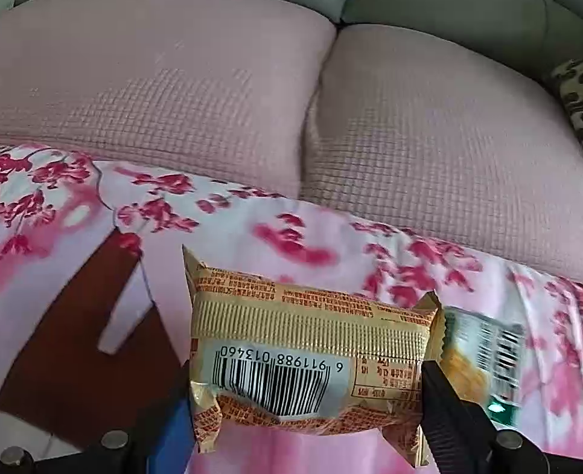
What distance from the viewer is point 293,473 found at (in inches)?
5.13

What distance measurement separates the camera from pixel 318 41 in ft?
1.765

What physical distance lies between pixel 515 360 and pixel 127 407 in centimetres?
18.8

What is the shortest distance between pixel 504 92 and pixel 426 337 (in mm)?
520

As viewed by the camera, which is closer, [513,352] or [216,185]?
[513,352]

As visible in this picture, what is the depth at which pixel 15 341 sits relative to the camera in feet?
0.446

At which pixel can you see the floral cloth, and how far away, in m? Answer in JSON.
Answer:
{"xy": [8, 291], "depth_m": 0.151}

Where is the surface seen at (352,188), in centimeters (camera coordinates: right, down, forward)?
(4.9, -4.0, 29.8)

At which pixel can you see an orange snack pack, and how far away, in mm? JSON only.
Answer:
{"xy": [310, 358], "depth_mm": 95}

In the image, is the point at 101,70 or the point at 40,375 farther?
the point at 101,70

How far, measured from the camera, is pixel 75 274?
0.168 meters

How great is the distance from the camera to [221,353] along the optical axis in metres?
0.094

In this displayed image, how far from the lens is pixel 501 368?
0.156 metres

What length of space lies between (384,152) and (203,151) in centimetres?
15.3

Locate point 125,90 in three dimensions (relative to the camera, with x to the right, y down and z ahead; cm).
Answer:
(-15.8, -14.2, 31.0)

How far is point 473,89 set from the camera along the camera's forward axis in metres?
0.437

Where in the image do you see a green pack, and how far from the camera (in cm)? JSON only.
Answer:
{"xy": [485, 358], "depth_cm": 15.8}

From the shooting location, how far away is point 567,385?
181 millimetres

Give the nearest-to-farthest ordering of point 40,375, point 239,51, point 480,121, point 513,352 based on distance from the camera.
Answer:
point 40,375 → point 513,352 → point 480,121 → point 239,51

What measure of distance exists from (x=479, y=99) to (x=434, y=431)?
0.451m
